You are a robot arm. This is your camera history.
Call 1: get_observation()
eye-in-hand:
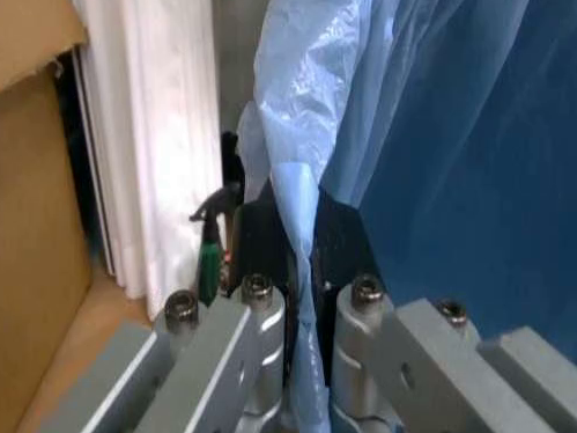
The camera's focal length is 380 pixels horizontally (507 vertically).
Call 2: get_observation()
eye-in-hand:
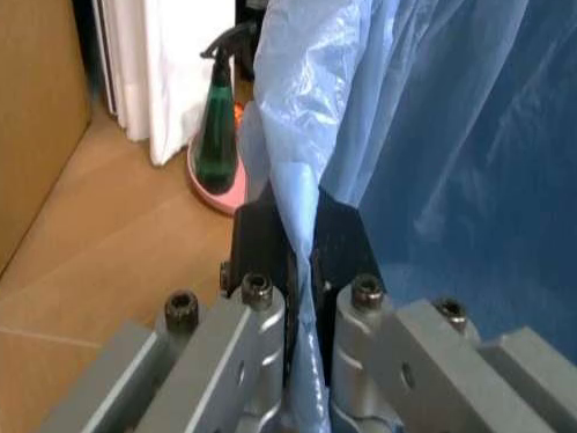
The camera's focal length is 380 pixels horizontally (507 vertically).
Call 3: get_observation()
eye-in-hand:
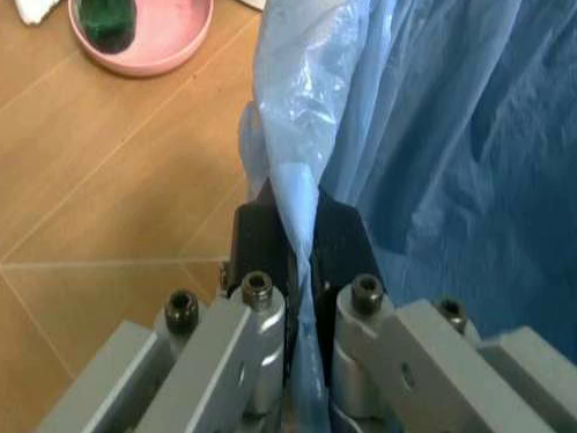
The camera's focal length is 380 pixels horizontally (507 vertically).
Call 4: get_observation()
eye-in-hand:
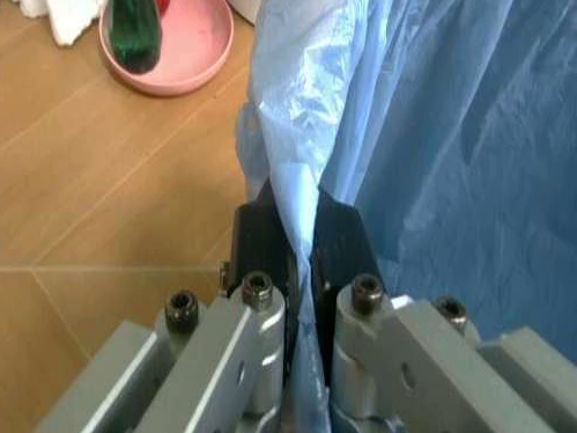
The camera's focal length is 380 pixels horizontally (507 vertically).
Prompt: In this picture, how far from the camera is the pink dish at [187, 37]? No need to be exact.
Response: 605 mm.

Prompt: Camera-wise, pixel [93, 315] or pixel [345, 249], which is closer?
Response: Pixel [345, 249].

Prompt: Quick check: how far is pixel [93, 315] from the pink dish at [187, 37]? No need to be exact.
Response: 364 mm.

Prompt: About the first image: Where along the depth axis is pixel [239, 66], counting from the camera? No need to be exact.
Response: 985 mm.

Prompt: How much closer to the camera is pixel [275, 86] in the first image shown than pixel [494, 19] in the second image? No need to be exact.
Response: 70 mm.

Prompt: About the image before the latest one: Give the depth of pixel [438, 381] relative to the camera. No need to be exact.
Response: 71 mm.

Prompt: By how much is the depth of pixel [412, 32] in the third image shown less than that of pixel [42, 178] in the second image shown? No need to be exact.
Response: 417 mm.

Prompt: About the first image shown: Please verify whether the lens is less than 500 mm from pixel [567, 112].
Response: Yep.

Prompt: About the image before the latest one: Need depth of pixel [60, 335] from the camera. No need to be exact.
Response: 392 mm.

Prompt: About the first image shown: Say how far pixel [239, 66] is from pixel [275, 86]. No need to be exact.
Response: 932 mm.

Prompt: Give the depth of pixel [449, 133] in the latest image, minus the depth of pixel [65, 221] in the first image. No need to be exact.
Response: -450 mm.

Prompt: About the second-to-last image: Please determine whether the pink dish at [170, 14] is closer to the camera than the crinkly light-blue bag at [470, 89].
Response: Nope.

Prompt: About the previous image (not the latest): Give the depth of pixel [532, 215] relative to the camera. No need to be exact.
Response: 231 mm.

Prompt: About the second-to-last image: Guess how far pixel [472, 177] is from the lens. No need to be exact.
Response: 231 mm.

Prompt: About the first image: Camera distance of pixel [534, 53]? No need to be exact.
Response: 186 mm.

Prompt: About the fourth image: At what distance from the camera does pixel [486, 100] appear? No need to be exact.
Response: 200 mm.

